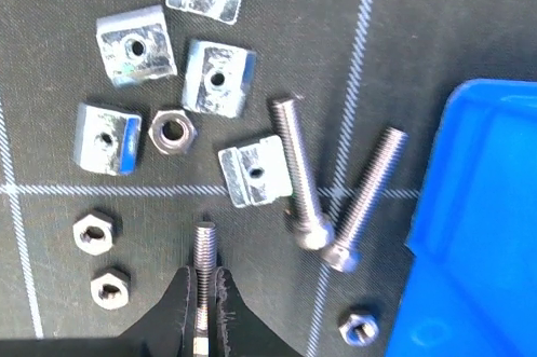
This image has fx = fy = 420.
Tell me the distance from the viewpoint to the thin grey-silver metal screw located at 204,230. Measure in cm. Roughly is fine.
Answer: 14
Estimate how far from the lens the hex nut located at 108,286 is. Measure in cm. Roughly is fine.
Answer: 16
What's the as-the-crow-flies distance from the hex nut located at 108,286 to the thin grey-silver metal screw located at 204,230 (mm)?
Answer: 43
